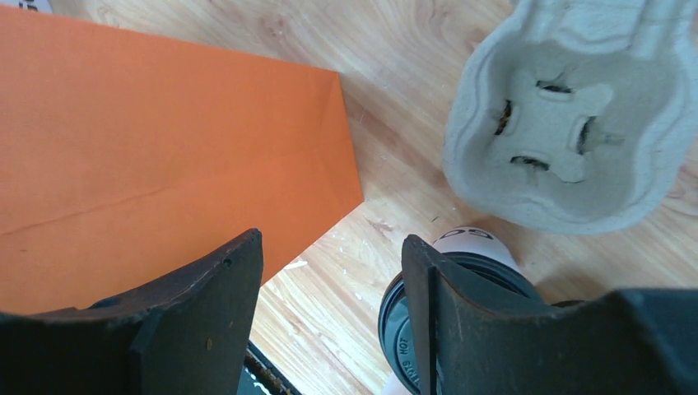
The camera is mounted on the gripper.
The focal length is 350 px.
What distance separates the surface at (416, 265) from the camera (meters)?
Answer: about 0.115 m
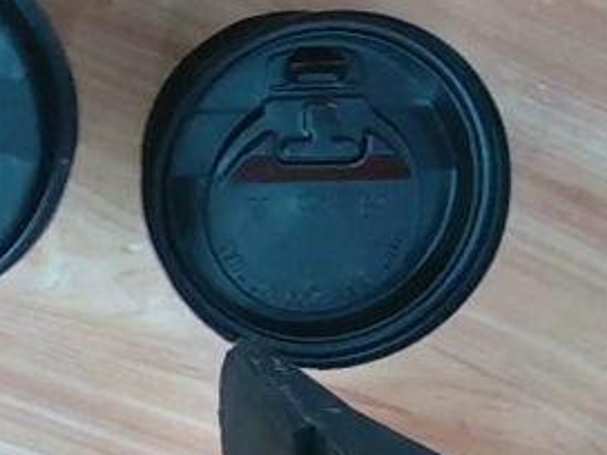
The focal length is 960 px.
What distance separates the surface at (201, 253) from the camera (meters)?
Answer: about 0.260 m
